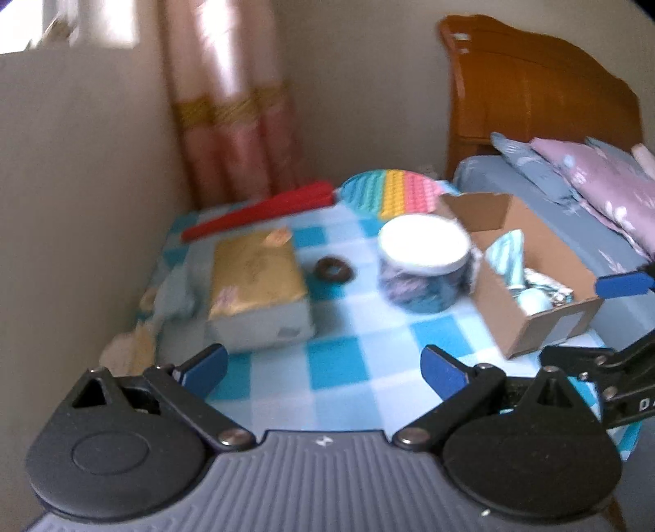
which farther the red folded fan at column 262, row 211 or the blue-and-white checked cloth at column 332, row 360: The red folded fan
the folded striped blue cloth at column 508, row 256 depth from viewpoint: 30.0 cm
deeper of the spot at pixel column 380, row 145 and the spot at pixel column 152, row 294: The spot at pixel column 380, row 145
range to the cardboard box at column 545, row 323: 22.8 cm
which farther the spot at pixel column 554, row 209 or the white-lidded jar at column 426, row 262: The spot at pixel column 554, row 209
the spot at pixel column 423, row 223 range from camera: 33.2 cm
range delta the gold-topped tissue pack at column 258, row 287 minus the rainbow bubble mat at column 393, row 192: -25.3 cm
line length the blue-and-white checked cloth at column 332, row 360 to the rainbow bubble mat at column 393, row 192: 36.1 cm
